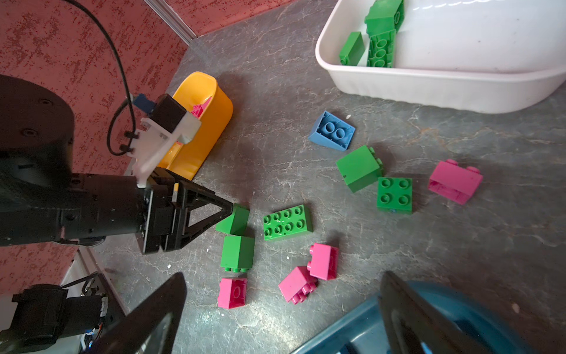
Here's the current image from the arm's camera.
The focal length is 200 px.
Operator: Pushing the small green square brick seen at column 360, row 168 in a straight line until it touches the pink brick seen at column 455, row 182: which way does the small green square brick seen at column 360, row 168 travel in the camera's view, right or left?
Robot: Right.
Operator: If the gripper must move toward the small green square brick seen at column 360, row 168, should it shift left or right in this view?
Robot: Right.
